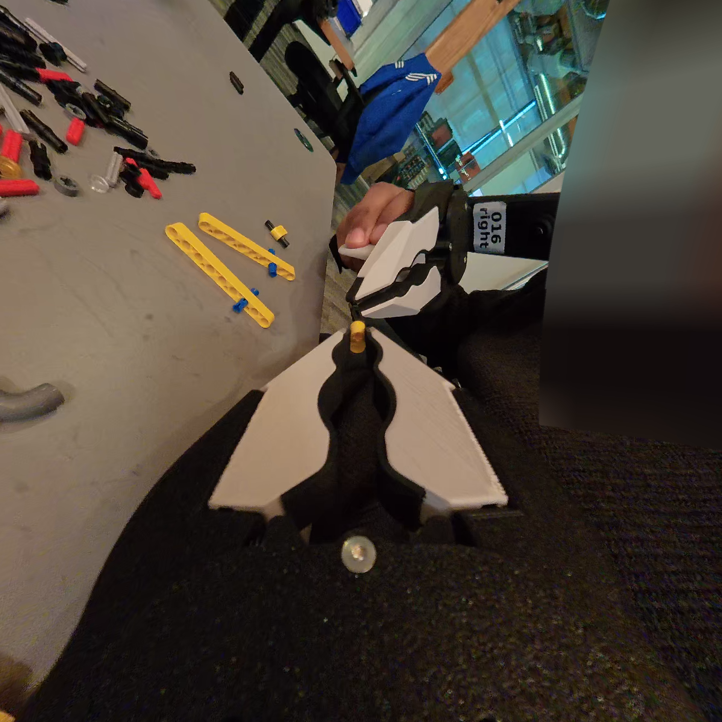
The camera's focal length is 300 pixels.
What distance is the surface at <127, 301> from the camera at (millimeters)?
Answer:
128 mm.
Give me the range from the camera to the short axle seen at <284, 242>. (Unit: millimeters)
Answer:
243 mm.
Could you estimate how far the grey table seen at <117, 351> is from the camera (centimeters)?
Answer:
11.7 cm.
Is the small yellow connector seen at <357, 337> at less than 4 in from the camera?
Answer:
Nope.
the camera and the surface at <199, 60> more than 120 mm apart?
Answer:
Yep.
